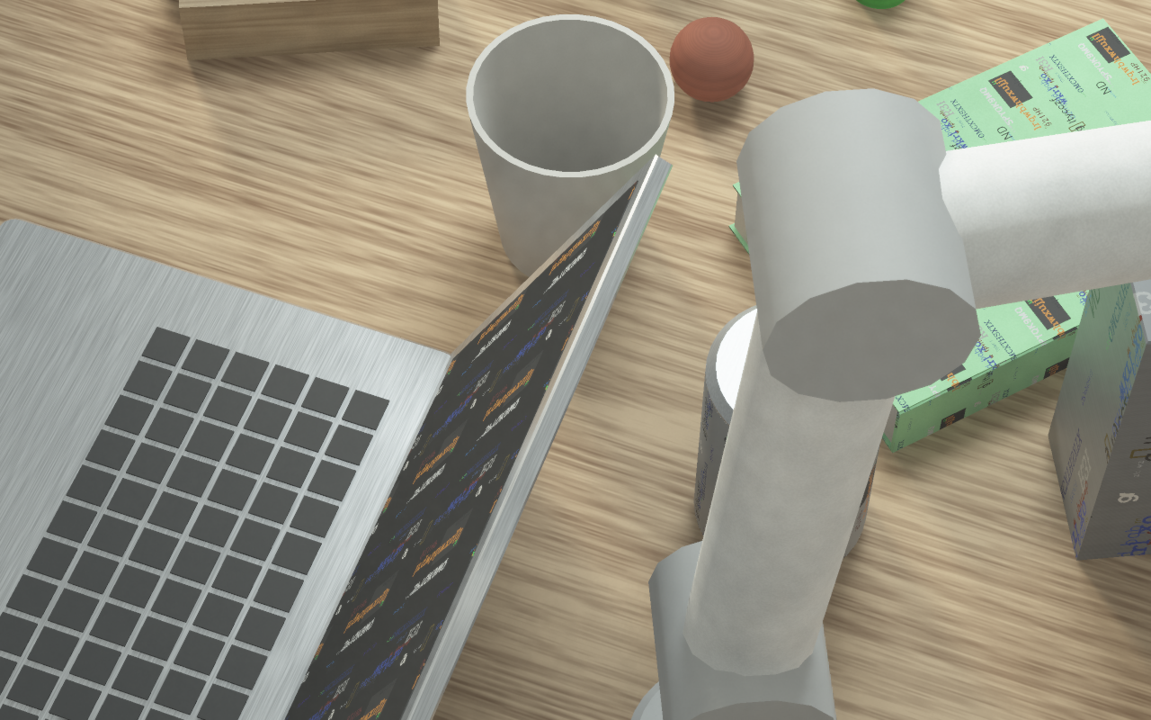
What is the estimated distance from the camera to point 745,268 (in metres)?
1.28

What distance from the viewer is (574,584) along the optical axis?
46.68 inches

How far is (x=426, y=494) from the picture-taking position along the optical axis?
111.2cm

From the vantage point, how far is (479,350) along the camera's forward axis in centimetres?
117.6

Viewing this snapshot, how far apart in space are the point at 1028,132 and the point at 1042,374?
11.7cm

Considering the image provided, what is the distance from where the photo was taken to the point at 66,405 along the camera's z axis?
1.22 meters

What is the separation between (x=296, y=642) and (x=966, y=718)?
0.910ft

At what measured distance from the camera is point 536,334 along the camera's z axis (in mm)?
1086

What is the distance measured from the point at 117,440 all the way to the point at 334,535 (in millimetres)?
106

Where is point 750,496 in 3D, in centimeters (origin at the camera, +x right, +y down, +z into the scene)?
(5.7, 4.4, 91.2)

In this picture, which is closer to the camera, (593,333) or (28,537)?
(593,333)

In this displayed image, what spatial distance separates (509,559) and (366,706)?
0.20 metres

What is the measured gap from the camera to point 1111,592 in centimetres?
118.6

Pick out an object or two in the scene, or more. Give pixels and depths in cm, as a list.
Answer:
- cup [564, 123]: 127.4 cm

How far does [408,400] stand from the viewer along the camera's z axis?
1221 mm

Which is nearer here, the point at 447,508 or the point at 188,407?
the point at 447,508

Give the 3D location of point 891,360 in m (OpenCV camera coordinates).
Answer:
(0.092, 0.000, 0.817)

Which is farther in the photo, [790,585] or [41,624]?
[41,624]
